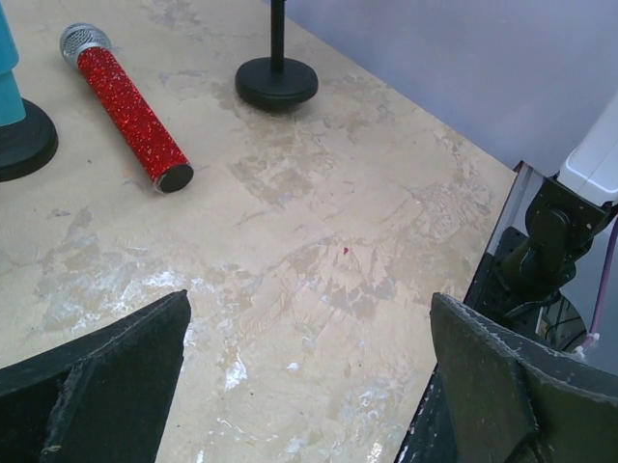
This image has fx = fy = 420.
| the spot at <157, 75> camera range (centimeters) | 53 |
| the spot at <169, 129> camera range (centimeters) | 47 |
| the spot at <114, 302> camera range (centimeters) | 33 |
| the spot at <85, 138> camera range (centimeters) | 43 |
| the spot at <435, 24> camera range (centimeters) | 65 |
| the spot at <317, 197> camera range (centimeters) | 48 |
